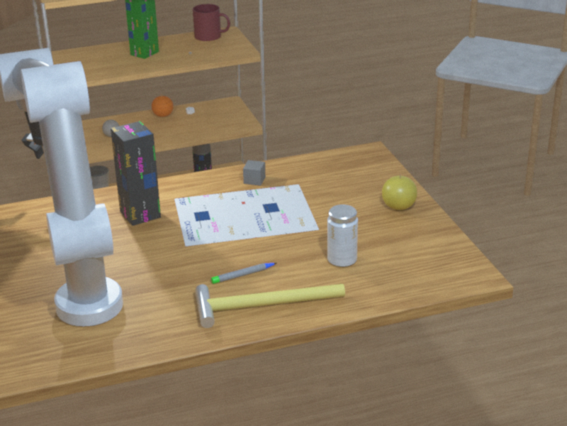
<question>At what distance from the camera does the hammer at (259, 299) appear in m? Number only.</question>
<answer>2.05</answer>
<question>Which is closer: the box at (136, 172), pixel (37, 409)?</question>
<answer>box at (136, 172)</answer>
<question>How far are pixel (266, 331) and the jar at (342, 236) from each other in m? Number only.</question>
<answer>0.28</answer>
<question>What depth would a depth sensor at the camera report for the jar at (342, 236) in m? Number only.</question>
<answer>2.13</answer>
